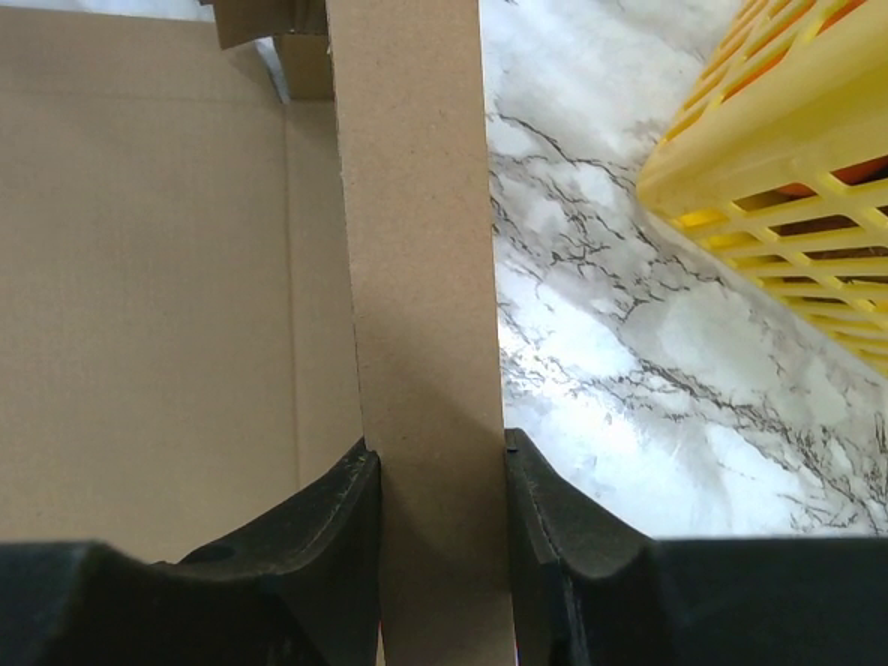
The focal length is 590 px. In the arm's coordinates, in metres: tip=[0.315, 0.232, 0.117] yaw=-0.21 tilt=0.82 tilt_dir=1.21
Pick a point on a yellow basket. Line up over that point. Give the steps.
Yellow basket: pixel (800, 164)
Where the gripper would land: (448, 440)
Offset right in the picture ≈ 0.083 m
Offset up in the picture ≈ 0.067 m
Picture right, in the arm's axes = (cos(yaw), sin(yaw)) = (cos(-0.21), sin(-0.21)) = (0.978, -0.208)
Picture up, in the arm's axes = (-sin(yaw), cos(yaw)) = (0.208, 0.978)
Move = offset right * picture right + offset up * picture up = 0.083 * (0.978, -0.208) + 0.067 * (0.208, 0.978) = (0.095, 0.048) m
Target = tip + move = (0.315, 0.232) + (0.095, 0.048) = (0.410, 0.280) m
Distance to move = sqrt(0.095^2 + 0.048^2) = 0.106 m
Lined up before moving (within 0.02 m)? 0.106 >= 0.02, so no
